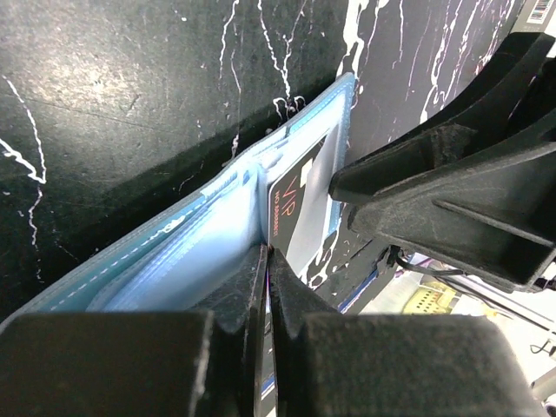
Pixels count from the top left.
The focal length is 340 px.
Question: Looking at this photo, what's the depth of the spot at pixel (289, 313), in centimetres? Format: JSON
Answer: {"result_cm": 8}

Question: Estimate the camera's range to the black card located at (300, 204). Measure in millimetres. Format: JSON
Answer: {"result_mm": 154}

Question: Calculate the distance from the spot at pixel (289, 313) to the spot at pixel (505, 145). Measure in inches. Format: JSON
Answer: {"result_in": 4}

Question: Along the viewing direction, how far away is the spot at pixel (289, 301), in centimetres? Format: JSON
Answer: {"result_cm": 9}

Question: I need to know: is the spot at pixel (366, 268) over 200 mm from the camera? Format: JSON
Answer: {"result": true}

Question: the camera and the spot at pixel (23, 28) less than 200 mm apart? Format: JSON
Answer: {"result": true}

